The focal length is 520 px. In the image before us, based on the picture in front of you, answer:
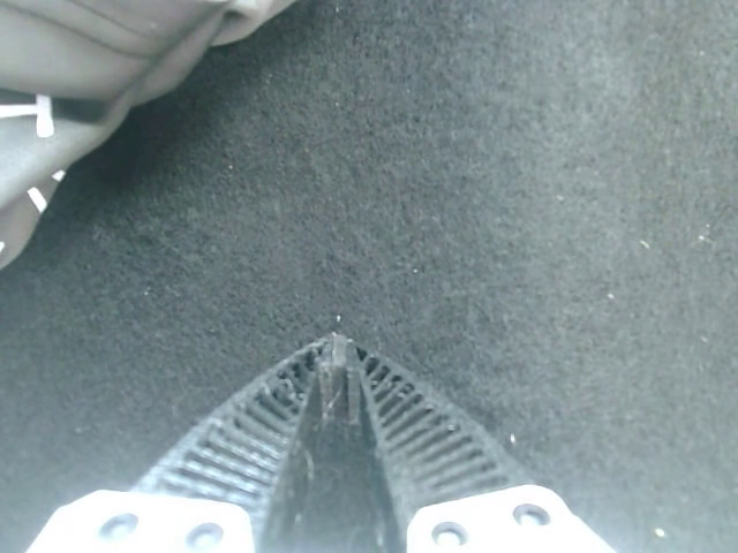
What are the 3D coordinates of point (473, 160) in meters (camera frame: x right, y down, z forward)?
(0.031, -0.031, 0.149)

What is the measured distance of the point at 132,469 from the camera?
14.7 centimetres

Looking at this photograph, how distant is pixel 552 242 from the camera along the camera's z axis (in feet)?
0.470

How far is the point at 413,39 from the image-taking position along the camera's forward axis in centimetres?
15.5

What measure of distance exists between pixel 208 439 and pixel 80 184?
10.5 cm

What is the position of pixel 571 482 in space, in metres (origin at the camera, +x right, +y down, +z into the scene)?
(0.053, 0.055, 0.135)

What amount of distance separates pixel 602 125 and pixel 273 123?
0.094m

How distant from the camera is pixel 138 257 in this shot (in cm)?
15.5

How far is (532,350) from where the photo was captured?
140 millimetres

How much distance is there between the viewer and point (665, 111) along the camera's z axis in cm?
14.5

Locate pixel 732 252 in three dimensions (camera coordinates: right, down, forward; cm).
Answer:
(9.8, -0.4, 13.8)

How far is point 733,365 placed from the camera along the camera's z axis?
134mm

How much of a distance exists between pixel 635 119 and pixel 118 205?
0.495 feet

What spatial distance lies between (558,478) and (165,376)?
11.0 cm

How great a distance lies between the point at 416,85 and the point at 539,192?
0.154 feet

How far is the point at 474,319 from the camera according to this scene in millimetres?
143

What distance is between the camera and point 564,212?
144mm

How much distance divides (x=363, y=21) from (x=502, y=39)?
0.041 meters
